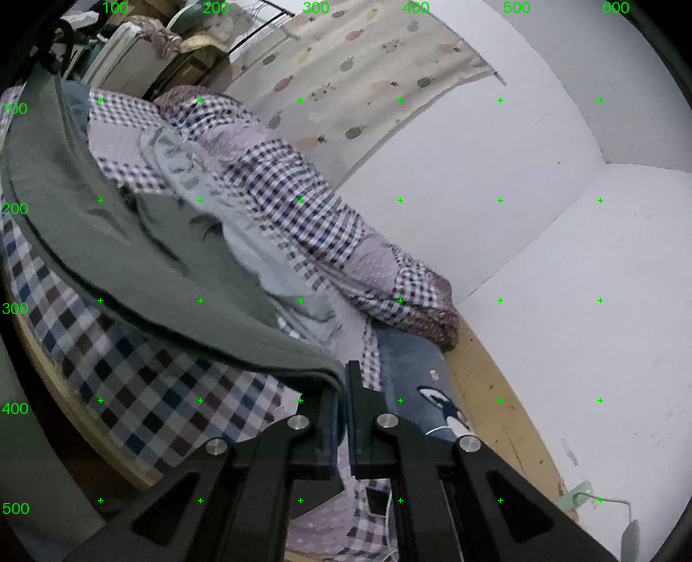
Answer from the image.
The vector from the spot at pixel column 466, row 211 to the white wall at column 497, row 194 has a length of 0.3 metres.
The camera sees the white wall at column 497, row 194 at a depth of 1.4 metres.
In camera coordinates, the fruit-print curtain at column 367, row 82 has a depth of 1.2 metres.
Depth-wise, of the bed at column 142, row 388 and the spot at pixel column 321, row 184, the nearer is the bed at column 142, row 388.
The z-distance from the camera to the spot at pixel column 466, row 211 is 1.5 metres.
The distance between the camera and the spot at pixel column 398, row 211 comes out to 1.5 metres.
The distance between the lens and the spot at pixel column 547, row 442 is 0.6 metres.
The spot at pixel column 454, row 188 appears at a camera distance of 1.4 metres.
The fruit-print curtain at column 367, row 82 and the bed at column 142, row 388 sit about 1.8 metres from each other.
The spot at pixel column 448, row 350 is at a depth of 1.3 metres.
